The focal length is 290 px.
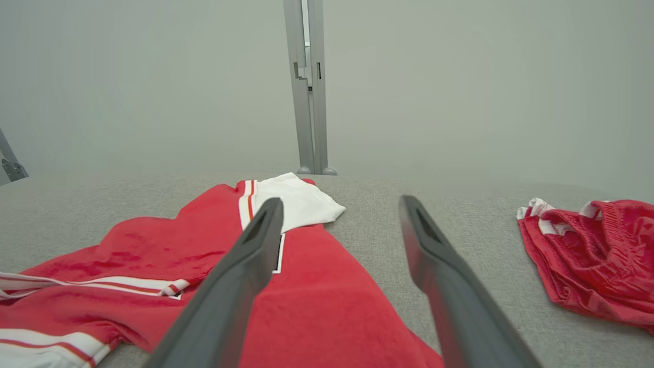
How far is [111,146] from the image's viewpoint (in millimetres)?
836

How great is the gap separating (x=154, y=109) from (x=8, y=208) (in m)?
0.422

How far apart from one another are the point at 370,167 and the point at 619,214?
0.524 m

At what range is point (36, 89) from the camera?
2.553 feet

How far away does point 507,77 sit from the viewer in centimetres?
60.5

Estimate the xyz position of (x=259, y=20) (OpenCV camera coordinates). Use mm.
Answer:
(-145, -354, 621)

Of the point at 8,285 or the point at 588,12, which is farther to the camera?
the point at 588,12

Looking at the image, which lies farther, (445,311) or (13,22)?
(13,22)

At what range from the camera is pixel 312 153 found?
0.762 m

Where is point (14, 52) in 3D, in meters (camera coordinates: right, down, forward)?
(-0.834, -0.353, 0.733)

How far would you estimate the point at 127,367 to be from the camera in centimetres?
20.1

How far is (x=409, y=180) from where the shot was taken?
0.436 metres

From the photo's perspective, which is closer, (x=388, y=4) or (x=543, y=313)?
(x=543, y=313)

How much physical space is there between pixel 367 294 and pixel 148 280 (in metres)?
0.187

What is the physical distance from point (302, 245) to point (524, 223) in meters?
0.246

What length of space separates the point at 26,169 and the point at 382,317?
1.288 meters

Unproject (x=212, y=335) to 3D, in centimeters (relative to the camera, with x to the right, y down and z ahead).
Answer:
(-2.4, 3.2, 6.2)

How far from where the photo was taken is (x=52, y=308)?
8.74 inches

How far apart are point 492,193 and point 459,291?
379 millimetres

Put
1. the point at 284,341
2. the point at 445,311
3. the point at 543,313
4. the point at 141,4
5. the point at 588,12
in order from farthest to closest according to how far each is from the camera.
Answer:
the point at 141,4 → the point at 588,12 → the point at 543,313 → the point at 284,341 → the point at 445,311

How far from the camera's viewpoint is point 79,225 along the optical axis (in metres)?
0.352

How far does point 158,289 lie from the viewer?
9.43 inches

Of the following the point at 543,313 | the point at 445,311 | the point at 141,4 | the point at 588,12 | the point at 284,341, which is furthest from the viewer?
the point at 141,4
